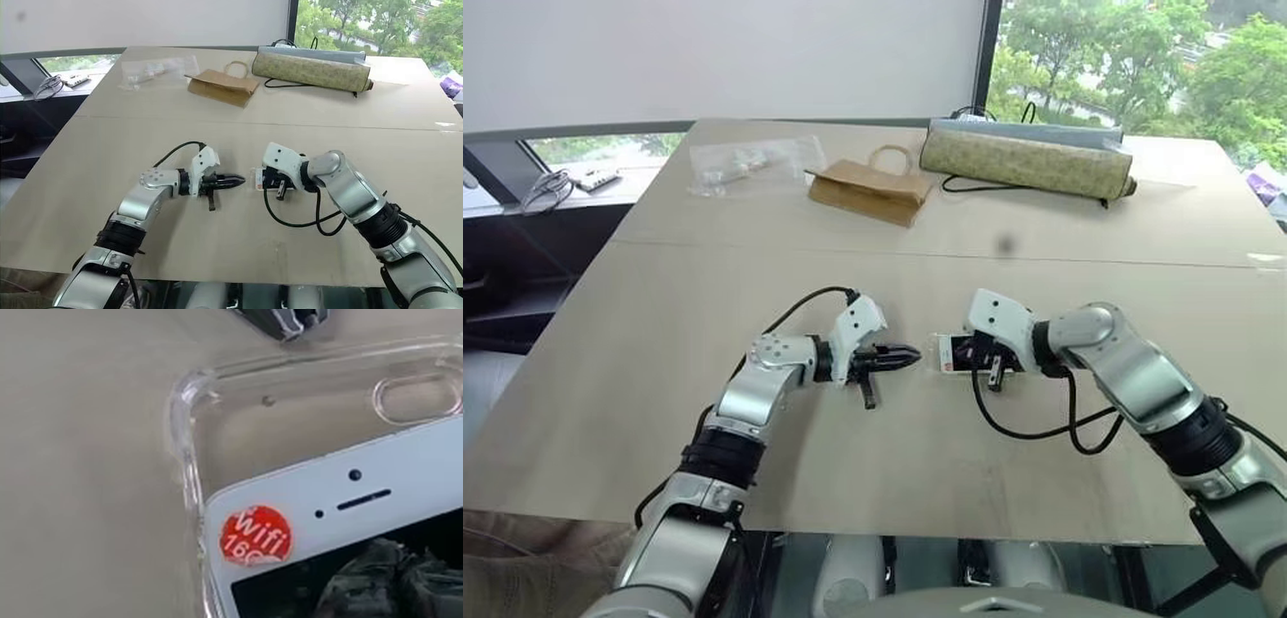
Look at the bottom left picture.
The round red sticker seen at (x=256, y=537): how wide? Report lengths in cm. 1.1 centimeters
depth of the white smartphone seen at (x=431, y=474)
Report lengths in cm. 11.2 centimeters
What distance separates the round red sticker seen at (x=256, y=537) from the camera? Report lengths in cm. 10.8 centimeters
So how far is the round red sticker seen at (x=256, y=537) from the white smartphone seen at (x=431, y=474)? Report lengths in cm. 3.0 centimeters
